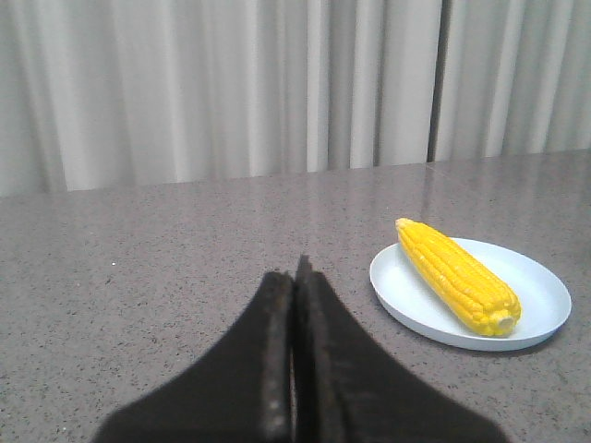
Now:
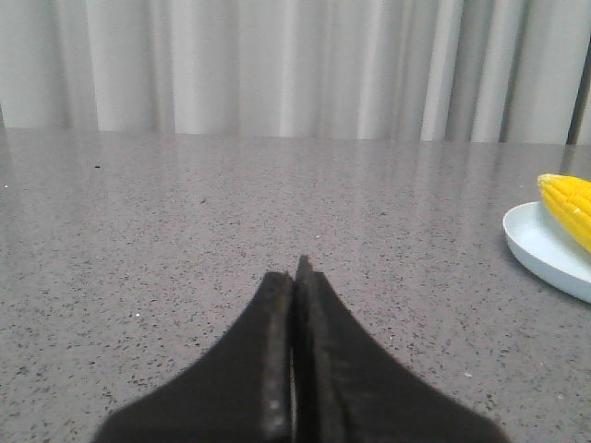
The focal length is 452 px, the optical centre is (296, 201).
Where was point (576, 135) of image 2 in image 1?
[434, 150]
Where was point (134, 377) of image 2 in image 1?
out of view
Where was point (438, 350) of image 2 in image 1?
hidden
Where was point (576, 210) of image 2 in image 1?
[421, 257]
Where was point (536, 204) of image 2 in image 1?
[397, 245]
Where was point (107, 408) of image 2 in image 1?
out of view
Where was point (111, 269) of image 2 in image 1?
[31, 380]
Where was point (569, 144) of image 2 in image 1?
[429, 162]
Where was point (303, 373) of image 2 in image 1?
on the gripper
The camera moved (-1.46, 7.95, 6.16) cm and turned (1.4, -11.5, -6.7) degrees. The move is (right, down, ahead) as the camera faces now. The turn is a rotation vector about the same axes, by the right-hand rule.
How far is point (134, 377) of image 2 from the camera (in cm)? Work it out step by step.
Match in image 1: out of view, so can't triangulate
Estimated depth ~ 22.9 cm
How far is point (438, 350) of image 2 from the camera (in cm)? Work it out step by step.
Match in image 1: hidden, so can't triangulate
Estimated depth ~ 25.5 cm
